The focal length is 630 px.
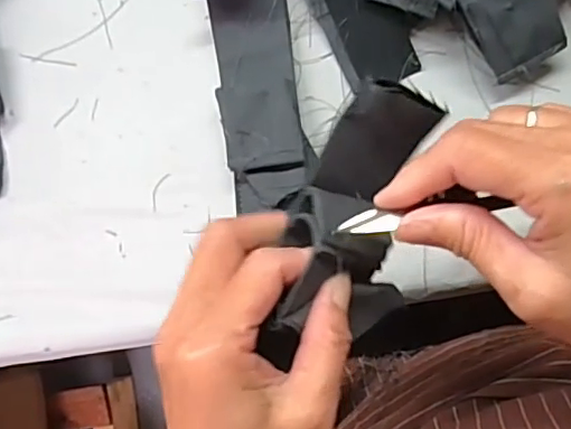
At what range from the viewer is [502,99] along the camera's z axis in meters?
0.372

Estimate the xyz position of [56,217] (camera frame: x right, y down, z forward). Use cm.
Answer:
(-14.4, 0.3, 42.4)

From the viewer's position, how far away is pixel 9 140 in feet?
1.416

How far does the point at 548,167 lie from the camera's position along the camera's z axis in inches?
7.60

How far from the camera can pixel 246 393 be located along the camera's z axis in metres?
0.228

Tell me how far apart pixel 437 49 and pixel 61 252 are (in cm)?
27.1

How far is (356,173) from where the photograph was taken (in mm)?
265

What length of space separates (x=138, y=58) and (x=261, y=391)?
261mm

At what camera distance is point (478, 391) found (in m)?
0.342

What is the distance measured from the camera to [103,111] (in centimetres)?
42.2

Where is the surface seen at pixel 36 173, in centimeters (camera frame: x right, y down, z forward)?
(-15.7, -2.6, 42.8)

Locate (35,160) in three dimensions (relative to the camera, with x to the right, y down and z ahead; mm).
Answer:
(-158, -34, 428)

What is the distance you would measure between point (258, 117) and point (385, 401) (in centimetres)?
19.3

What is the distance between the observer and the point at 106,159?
0.418m

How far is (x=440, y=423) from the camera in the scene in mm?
334

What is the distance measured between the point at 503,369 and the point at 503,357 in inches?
0.42

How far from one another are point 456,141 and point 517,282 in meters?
0.053
